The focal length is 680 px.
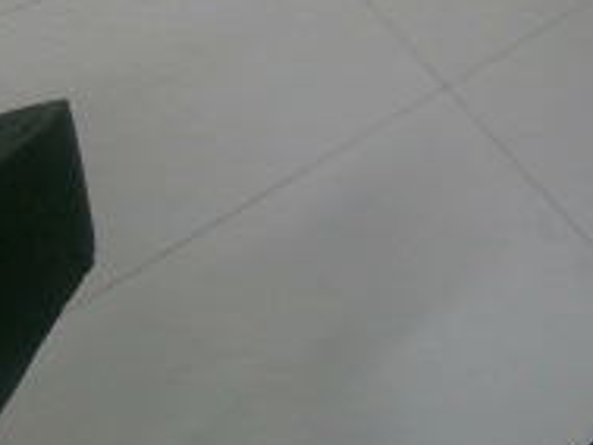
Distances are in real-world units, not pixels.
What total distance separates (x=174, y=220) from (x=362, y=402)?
69mm

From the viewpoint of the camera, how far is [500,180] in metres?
0.21

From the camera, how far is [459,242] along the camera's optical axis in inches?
7.72

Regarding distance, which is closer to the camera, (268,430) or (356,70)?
(268,430)

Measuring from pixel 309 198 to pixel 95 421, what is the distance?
79mm

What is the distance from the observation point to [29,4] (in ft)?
0.70

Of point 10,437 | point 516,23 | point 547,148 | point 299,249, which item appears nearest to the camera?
point 10,437

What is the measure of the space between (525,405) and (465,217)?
0.184 feet

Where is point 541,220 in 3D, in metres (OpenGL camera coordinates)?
(0.075, 0.000, -0.203)

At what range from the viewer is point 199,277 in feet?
0.60

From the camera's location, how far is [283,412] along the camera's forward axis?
6.69 inches

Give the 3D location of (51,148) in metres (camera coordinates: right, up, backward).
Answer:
(-0.028, 0.009, -0.082)

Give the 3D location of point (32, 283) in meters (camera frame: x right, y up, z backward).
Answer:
(-0.029, -0.007, -0.079)

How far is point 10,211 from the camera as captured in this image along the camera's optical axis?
7.5 cm

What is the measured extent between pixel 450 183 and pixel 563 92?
0.06 metres

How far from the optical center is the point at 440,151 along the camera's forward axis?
8.24 inches

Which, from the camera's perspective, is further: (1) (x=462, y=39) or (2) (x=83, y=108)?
(1) (x=462, y=39)

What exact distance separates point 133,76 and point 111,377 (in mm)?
89

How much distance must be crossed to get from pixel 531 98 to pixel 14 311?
19.0 cm

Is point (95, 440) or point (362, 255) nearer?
point (95, 440)

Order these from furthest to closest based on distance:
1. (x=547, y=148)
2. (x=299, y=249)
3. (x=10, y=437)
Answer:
(x=547, y=148)
(x=299, y=249)
(x=10, y=437)

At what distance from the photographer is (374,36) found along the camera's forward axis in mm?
226

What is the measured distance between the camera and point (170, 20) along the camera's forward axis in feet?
0.72
